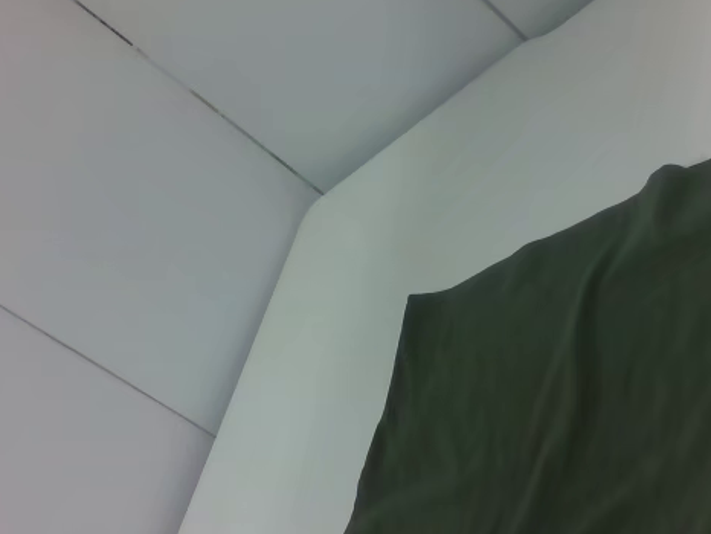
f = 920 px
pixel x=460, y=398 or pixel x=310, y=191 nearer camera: Pixel x=460, y=398
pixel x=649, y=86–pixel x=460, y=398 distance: 10.9 inches
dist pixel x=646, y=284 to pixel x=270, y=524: 15.2 inches
